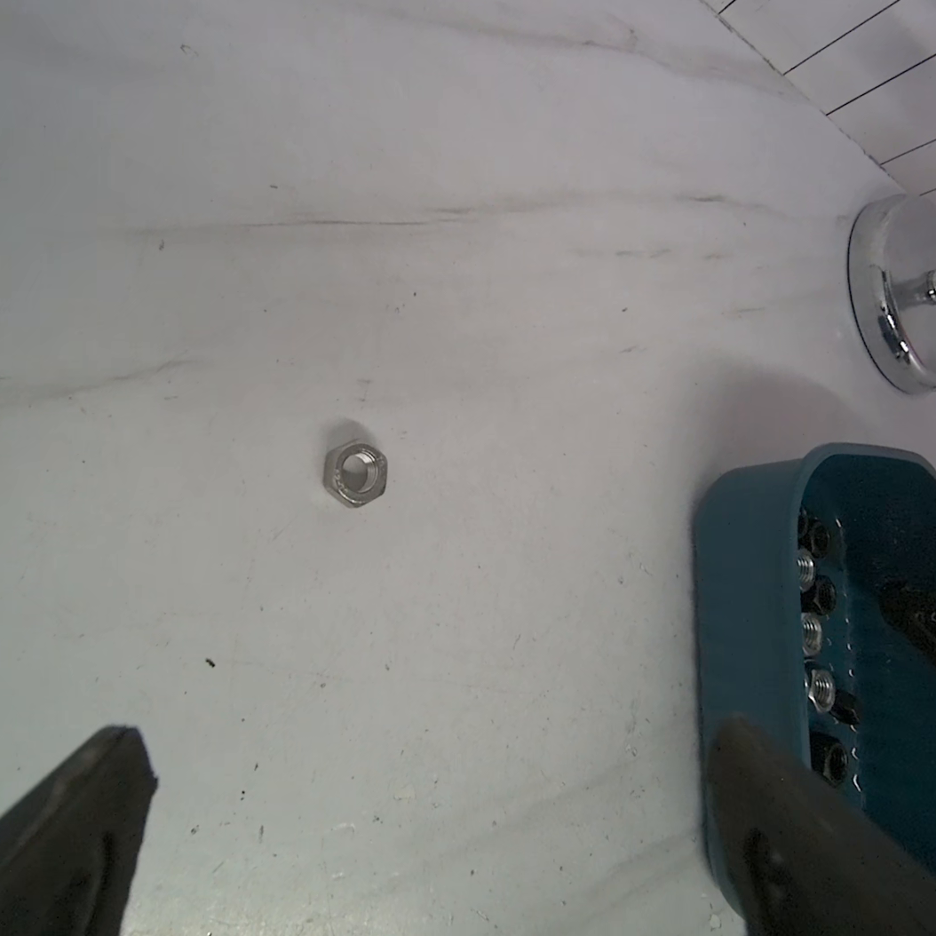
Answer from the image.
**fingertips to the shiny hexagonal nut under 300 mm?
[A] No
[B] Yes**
B

